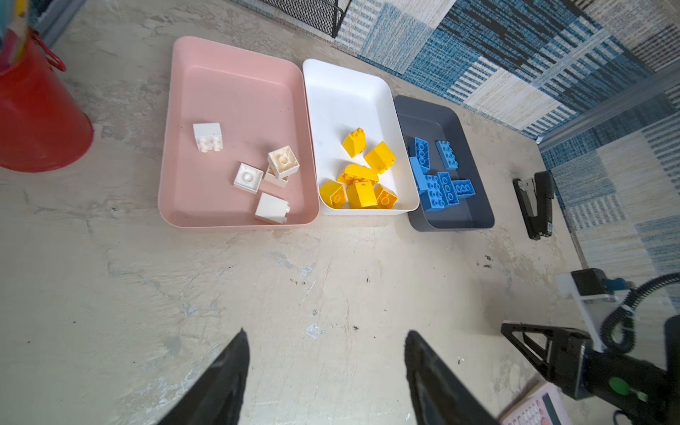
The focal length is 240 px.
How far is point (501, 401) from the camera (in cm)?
37.8
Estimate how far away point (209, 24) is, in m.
0.42
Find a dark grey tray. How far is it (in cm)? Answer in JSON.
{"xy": [428, 121], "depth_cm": 56.2}
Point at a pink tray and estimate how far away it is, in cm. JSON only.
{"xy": [234, 87], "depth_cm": 38.6}
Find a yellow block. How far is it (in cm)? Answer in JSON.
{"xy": [360, 191], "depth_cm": 37.1}
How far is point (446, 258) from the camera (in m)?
0.44
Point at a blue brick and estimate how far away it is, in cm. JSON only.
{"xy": [445, 149], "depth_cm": 52.7}
